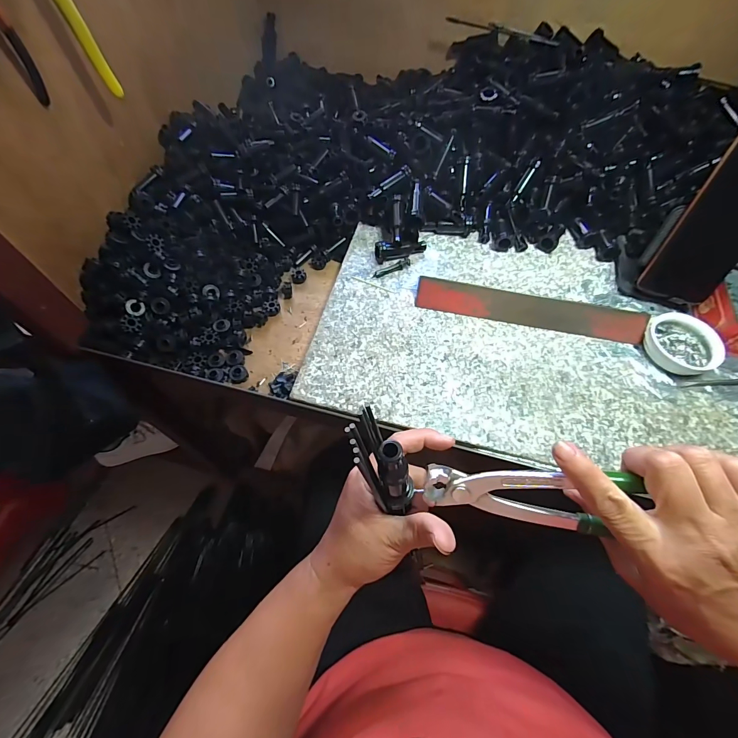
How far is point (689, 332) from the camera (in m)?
0.38
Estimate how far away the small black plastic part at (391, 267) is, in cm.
44.8
